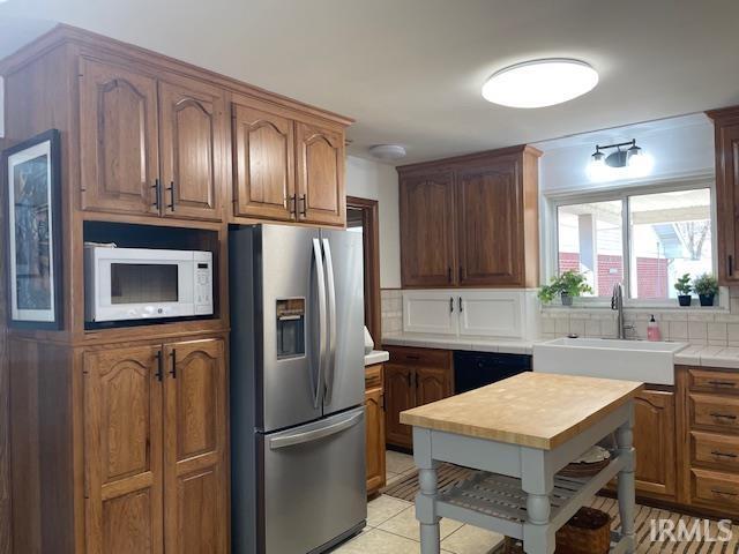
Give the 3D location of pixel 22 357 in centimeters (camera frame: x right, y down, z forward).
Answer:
(-146, 34, 229)

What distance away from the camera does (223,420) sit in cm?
247

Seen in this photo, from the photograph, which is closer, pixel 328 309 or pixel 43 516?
pixel 43 516

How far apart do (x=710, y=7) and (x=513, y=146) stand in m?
2.04

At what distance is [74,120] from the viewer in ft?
6.56

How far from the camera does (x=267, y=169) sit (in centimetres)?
272

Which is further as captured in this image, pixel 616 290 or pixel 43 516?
pixel 616 290

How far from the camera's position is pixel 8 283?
233 cm

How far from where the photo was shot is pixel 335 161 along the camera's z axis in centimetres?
313

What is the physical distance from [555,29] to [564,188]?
2187 mm

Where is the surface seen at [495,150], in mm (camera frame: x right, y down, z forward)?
(954, -954, 4086)

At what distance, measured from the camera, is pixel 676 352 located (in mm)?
3154

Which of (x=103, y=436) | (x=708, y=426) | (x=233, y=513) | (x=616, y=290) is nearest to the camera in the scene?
(x=103, y=436)

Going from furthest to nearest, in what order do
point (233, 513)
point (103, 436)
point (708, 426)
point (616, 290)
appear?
point (616, 290)
point (708, 426)
point (233, 513)
point (103, 436)

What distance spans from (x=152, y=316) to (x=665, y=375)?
2.79 m

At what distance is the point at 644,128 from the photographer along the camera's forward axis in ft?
12.1

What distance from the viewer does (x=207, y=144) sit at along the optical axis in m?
2.45

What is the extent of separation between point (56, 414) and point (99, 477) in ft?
0.96

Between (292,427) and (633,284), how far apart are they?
109 inches

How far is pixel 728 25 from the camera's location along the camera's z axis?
2.12 metres

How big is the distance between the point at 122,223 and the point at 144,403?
725 millimetres

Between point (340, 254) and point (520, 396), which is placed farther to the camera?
point (340, 254)

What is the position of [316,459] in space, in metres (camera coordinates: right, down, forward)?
(-0.26, 0.90, 2.66)
